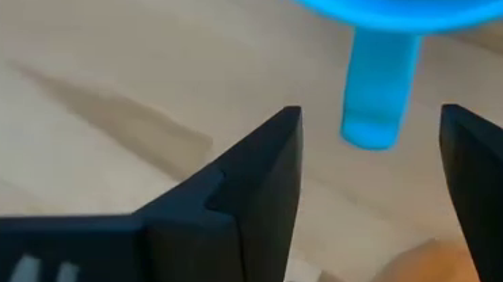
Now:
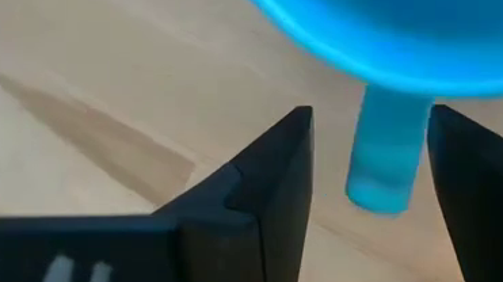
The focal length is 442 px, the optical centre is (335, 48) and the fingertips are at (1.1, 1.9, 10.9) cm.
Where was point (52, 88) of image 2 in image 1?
[74, 76]
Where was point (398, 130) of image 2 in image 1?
[386, 71]
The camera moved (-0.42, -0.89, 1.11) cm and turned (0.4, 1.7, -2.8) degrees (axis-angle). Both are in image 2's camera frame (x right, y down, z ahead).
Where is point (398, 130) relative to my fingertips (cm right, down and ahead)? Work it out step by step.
Same point in image 1: (386, 71)
Lens distortion: small
Without the rotation = (386, 71) rotated by (-0.4, -1.7, 2.8) degrees = (372, 76)
Disparity in y = 76 - 130 = -54 px
Pixels from centre = 76 - 48 = 28 px
Depth = (focal length * move down - pixels from centre * move ahead) / disparity = (442 * (-0.89) - 28 * 1.11) / (-54) = (-393.38 - 31.08) / (-54) = -424.46 / (-54) = 7.9 cm
Right of the camera = (x - centre x) * depth / focal length = (398 - 335) * 7.9 / 442 = 1.1 cm
Down from the camera = (y - centre y) * depth / focal length = (130 - 48) * 7.9 / 442 = 1.5 cm
From the fingertips = (right, down, depth) - fingertips = (1.1, 1.5, 7.9) - (1.1, 1.9, 10.9) = (0.0, -0.4, -3.0) cm
Between the fingers? maybe
